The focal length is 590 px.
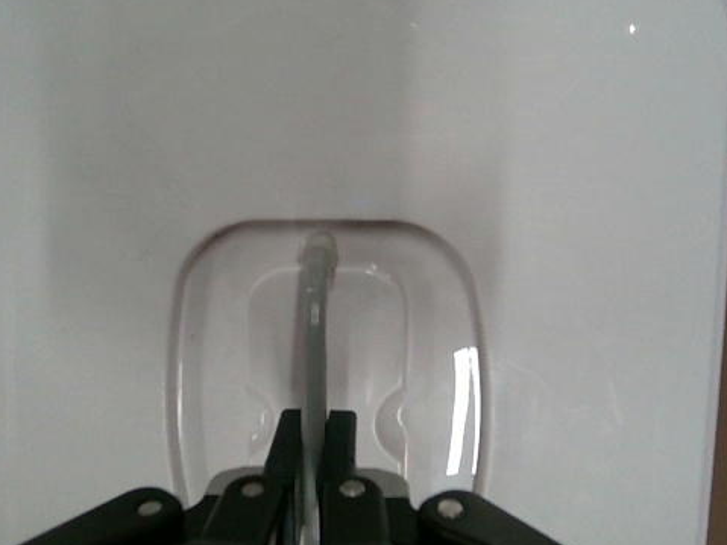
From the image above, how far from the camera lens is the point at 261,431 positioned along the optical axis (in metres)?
0.181

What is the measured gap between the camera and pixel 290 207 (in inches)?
6.54

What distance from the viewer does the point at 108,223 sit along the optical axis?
16.9cm

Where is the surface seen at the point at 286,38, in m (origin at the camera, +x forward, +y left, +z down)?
(0.158, 0.021, -0.064)

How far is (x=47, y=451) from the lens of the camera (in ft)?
0.597

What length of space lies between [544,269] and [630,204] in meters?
0.029

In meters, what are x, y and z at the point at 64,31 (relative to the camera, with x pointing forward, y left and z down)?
(0.160, 0.084, -0.068)

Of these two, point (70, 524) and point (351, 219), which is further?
point (351, 219)

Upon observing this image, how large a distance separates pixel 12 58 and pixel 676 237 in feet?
0.634

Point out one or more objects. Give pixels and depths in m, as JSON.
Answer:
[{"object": "thin handle bar", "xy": [313, 313], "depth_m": 0.163}]

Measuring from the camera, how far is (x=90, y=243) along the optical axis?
0.171 metres

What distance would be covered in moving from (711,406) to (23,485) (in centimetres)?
33.4

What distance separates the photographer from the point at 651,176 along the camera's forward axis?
160mm

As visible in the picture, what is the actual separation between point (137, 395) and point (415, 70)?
0.125m

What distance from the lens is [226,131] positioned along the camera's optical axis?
0.536ft

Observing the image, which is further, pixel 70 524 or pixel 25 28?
pixel 25 28

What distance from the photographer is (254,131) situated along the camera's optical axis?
0.163 metres

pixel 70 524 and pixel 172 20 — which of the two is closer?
pixel 70 524
